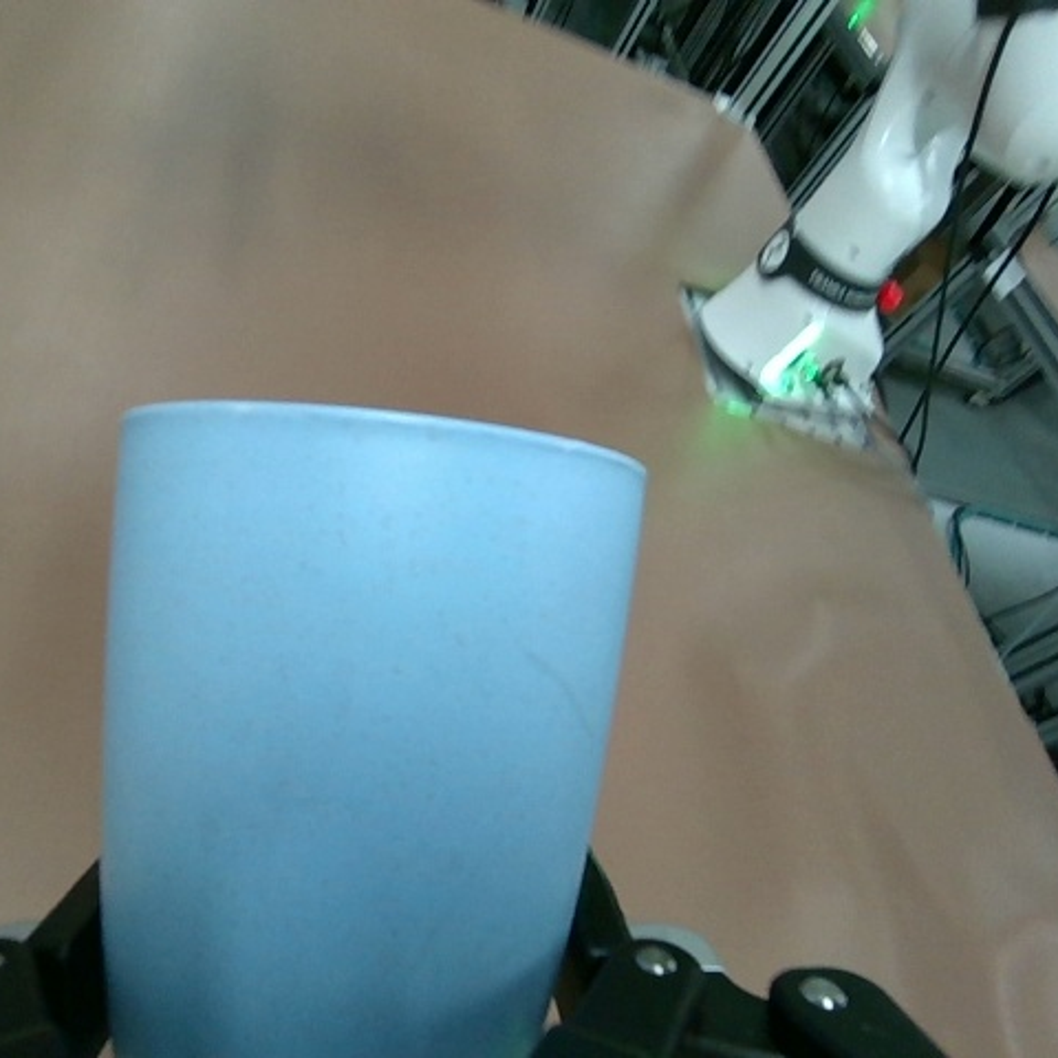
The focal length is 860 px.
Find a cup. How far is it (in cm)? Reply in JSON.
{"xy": [371, 605], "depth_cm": 9.8}
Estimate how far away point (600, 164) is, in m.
1.117
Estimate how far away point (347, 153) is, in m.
0.907
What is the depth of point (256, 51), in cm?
96.2
